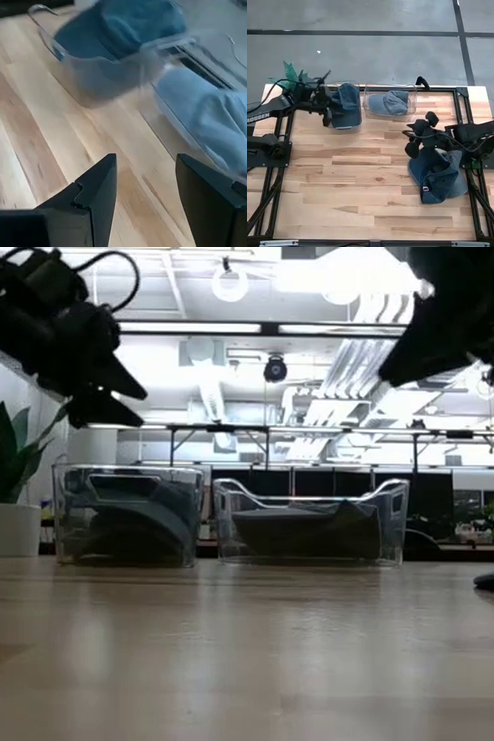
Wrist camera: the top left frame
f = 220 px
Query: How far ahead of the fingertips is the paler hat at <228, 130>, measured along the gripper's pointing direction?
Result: 15.9 cm
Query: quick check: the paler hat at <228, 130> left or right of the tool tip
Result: Right
